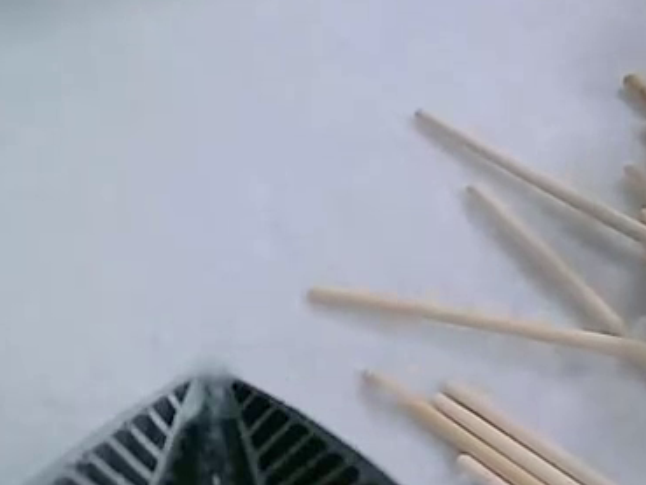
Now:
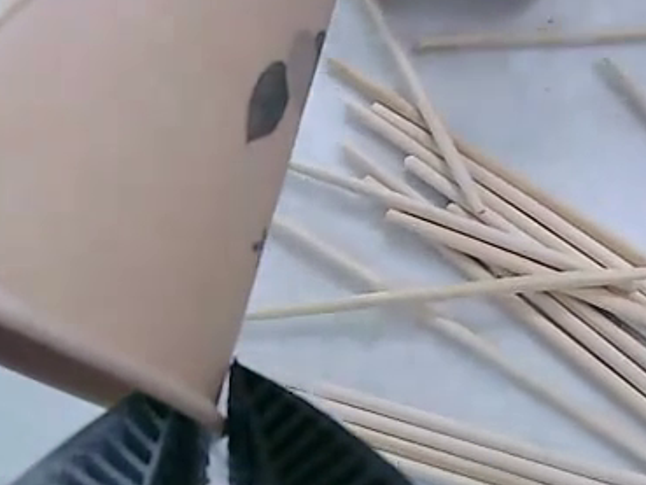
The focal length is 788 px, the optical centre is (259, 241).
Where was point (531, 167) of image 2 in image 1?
out of view
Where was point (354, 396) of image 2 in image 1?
[554, 449]
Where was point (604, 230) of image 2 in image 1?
out of view
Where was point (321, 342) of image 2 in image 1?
[529, 374]
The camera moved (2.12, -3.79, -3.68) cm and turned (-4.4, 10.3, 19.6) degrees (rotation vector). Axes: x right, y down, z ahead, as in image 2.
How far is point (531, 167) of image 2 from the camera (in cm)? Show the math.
Same point in image 1: out of view, so can't triangulate
Estimated depth ≈ 28.8 cm
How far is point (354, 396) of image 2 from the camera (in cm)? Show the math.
Same point in image 1: (554, 449)
Lens distortion: small
With the camera's turn undone = (554, 449) rotated by (4.4, -10.3, -19.6) degrees = (439, 297)
Shift in y = 297 - 396 = -99 px
Pixels from centre = 297 - 241 = 56 px
Depth = (focal length · move down - pixels from centre · move ahead) / shift = (788 · (-3.79) - 56 · (-3.68)) / (-99) = (-2986.52 - (-206.08)) / (-99) = -2780.44 / (-99) = 28.1 cm
